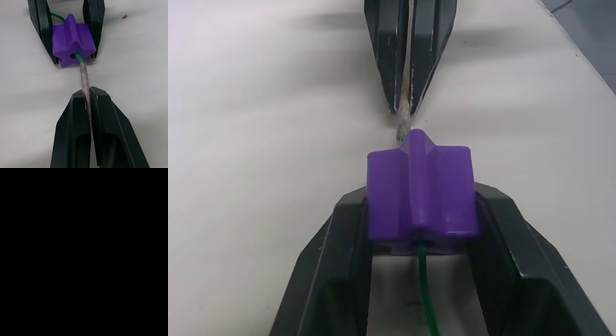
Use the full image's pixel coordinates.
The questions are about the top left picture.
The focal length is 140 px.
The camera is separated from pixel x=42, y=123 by 10 cm.
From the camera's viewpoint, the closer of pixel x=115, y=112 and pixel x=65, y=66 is pixel x=115, y=112.
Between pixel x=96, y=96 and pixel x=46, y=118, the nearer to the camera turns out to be pixel x=96, y=96.
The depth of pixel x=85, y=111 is 7 cm.
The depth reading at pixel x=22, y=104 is 11 cm.
